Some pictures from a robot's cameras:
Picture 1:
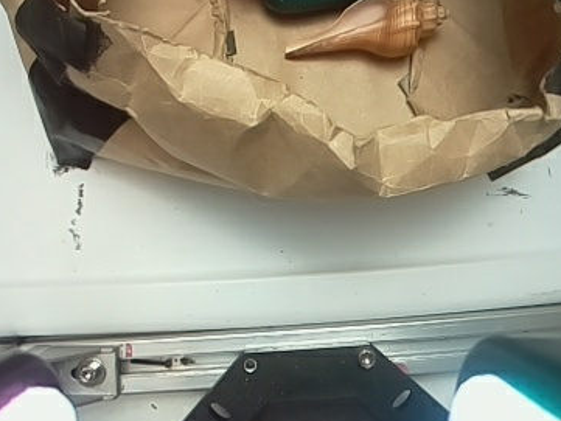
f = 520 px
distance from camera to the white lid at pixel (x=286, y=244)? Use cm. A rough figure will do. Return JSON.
{"answer_cm": 28}
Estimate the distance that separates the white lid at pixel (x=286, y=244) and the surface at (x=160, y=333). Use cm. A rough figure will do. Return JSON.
{"answer_cm": 8}
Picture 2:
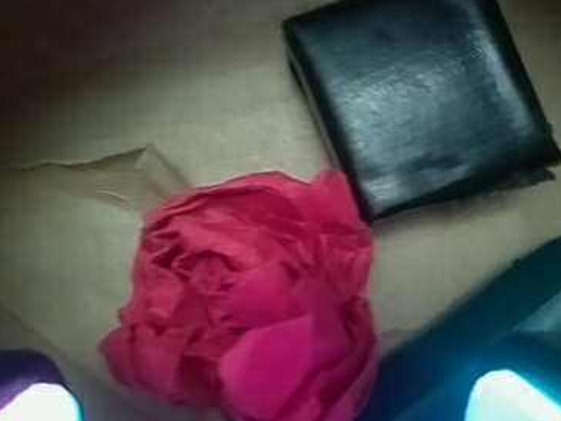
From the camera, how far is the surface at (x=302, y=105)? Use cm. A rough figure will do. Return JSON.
{"answer_cm": 13}
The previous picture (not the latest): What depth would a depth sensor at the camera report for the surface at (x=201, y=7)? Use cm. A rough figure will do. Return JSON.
{"answer_cm": 28}
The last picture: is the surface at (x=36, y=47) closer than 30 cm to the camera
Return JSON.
{"answer": true}
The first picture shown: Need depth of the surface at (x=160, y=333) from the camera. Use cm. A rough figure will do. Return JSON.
{"answer_cm": 27}
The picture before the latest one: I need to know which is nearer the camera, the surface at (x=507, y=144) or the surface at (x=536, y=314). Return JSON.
{"answer": "surface at (x=507, y=144)"}
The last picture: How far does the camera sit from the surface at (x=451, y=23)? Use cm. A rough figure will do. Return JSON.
{"answer_cm": 11}
